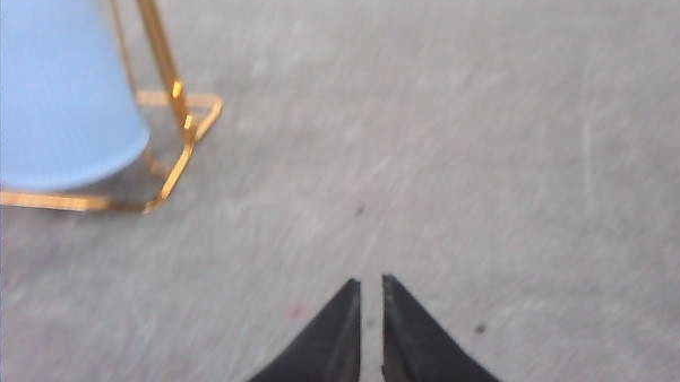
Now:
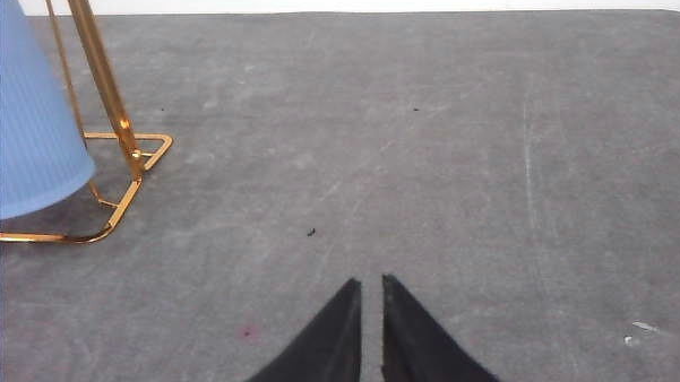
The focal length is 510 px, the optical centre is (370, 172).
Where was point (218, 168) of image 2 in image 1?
[267, 139]
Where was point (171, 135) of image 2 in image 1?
[220, 99]
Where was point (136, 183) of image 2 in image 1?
[187, 151]
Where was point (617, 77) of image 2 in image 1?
out of view
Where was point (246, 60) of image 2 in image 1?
[293, 21]
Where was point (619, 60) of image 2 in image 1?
out of view
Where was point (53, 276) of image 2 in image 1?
[110, 243]
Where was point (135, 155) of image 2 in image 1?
[186, 121]
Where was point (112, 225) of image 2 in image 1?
[165, 195]
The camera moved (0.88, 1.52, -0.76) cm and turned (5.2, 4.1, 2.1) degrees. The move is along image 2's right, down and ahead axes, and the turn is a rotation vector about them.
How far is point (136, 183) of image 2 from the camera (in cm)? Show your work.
In image 1: (187, 151)
Lens distortion: small
Without the rotation = (187, 151) rotated by (-5.2, -4.1, -2.1) degrees = (145, 205)
Shift in y = 205 − 183 = 22 px
Pixels from centre = 205 − 172 = 33 px
Depth = (focal length × move down − pixels from centre × move ahead) ÷ shift = (510 × 1.52 − 33 × (-0.76)) ÷ 22 = (775.2 − (-25.08)) ÷ 22 = 800.28 ÷ 22 = 36.4 cm
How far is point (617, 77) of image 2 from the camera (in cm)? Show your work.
In image 1: out of view, so can't triangulate
Depth ≈ 50.0 cm
